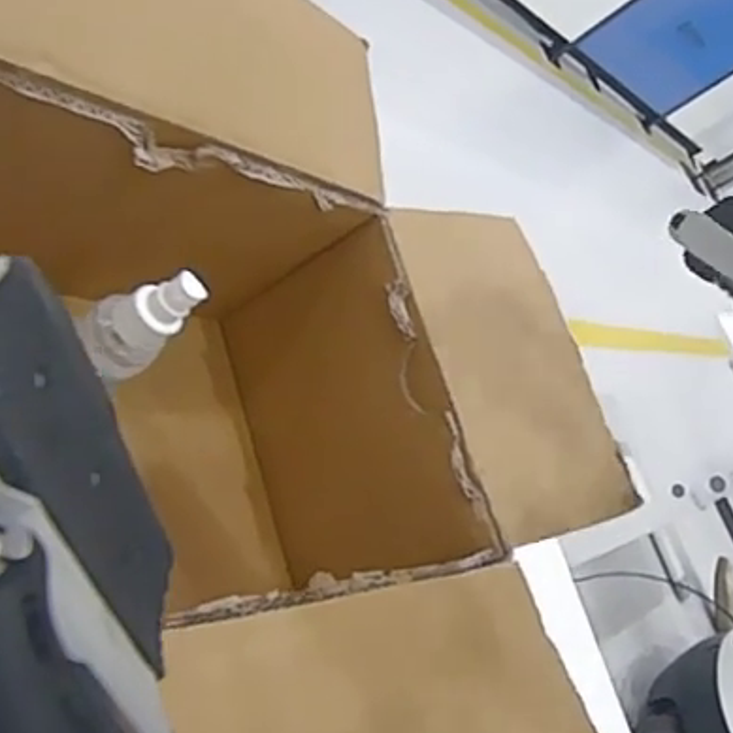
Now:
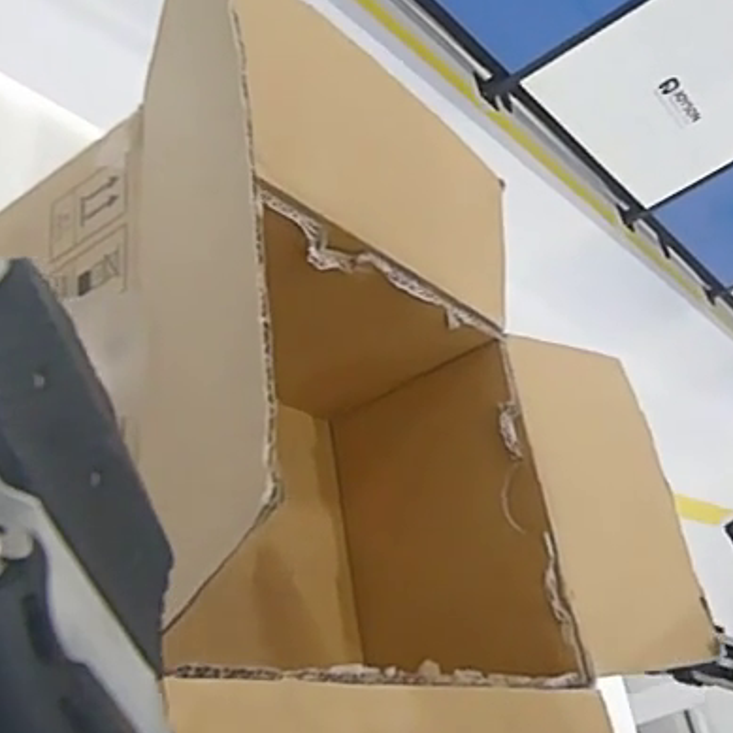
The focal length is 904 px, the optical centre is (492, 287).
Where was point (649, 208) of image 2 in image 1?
[573, 40]
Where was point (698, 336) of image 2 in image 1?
[635, 167]
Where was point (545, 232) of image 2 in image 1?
[467, 78]
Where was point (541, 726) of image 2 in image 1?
[449, 614]
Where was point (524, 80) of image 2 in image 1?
out of view
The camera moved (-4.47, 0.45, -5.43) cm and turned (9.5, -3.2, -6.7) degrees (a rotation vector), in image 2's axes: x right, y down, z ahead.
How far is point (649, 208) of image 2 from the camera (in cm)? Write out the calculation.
In image 1: (573, 40)
Lens distortion: small
With the camera's turn undone = (573, 40) rotated by (-9.5, 3.2, 6.7) degrees = (640, 208)
Parallax in x = 640 - 649 = -9 px, too small to triangulate
Depth ≈ 442.2 cm
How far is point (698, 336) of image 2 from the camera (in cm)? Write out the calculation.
In image 1: (635, 167)
Lens distortion: small
With the camera's turn undone = (635, 167) rotated by (-9.5, 3.2, 6.7) degrees = (690, 337)
Parallax in x = 690 - 698 = -8 px, too small to triangulate
Depth ≈ 462.6 cm
